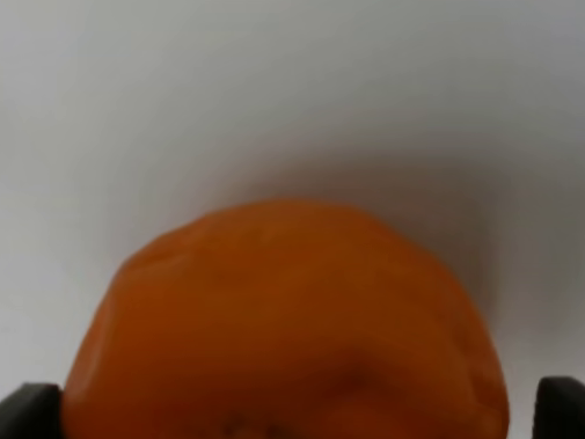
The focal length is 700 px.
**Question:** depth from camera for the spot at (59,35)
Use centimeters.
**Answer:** around 12.8 cm

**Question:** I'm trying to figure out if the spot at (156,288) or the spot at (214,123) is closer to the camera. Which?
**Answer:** the spot at (156,288)

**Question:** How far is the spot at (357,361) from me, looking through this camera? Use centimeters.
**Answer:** around 8.8 cm

